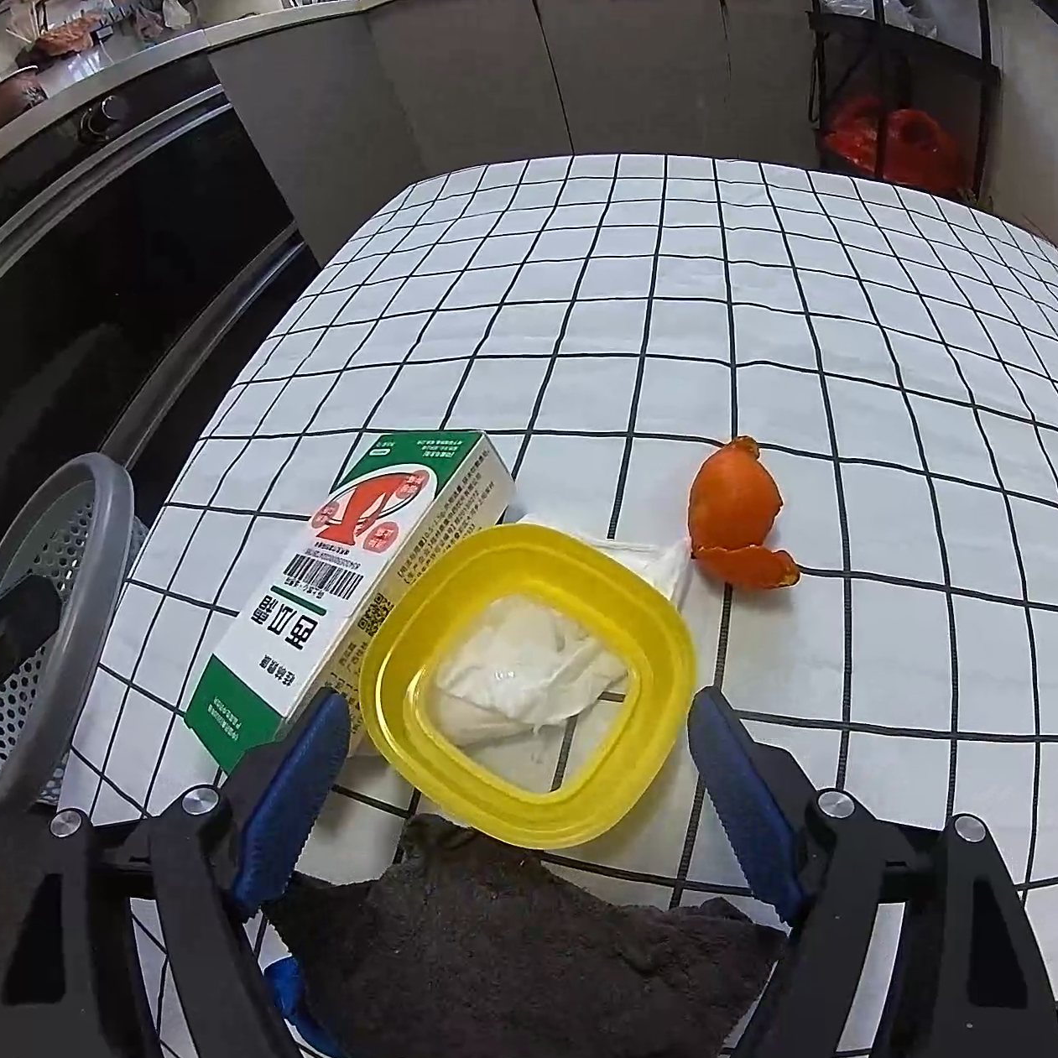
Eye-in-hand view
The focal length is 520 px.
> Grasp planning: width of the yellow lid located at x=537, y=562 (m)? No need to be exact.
0.07
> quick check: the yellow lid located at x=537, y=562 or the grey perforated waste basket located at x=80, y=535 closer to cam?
yellow lid
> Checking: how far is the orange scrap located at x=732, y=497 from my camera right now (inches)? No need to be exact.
5
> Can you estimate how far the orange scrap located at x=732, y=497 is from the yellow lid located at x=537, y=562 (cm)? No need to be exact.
6
